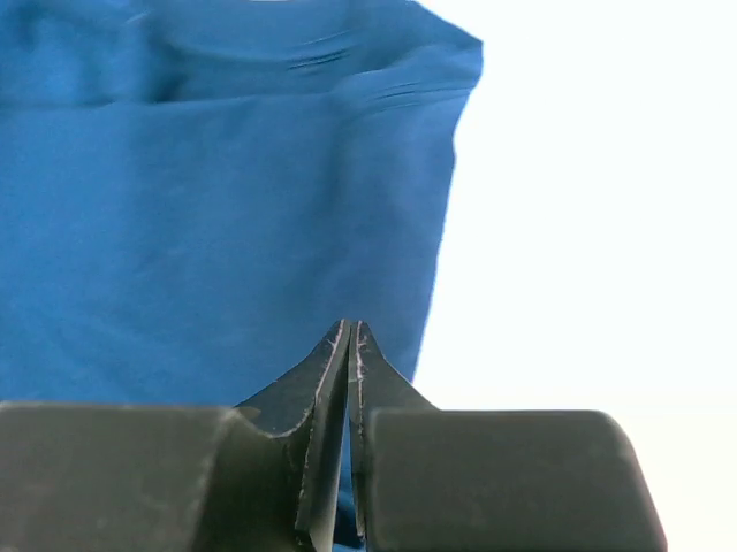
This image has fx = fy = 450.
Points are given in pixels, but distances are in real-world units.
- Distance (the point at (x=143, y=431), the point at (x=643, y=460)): 244mm
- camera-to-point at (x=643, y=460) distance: 213mm
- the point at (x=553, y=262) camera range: 199mm
